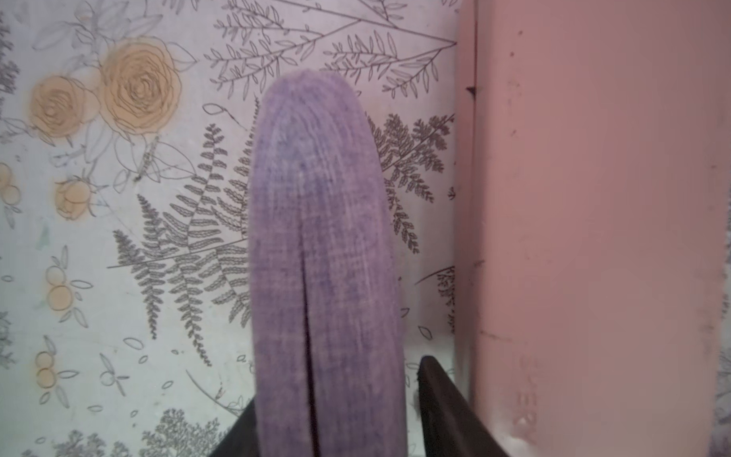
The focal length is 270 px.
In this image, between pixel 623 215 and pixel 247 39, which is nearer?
pixel 623 215

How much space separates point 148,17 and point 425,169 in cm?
13.8

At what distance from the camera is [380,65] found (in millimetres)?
118

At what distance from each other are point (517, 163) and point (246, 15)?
4.93 inches

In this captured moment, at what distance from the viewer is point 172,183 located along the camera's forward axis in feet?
0.377

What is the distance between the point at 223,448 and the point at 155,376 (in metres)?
0.086

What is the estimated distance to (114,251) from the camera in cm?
11.4

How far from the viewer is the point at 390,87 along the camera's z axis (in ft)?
0.390

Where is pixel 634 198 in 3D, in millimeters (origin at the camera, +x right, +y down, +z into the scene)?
(79, -8, 81)

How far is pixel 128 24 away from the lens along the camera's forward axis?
112mm

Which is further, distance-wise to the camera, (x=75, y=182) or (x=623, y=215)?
(x=75, y=182)

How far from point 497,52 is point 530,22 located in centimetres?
1.2

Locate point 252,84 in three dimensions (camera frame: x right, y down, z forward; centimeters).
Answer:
(-5.0, -6.0, 11.6)

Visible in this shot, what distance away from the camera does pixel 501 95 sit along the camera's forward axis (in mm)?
80

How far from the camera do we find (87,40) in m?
0.111

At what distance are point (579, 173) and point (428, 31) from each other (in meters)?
0.084

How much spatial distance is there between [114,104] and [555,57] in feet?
0.556

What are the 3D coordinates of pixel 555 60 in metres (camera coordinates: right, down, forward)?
(0.055, -0.045, 0.079)

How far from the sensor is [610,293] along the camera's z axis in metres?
0.082

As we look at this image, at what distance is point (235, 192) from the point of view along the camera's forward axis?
11.7 cm

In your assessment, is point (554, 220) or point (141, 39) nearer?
point (554, 220)
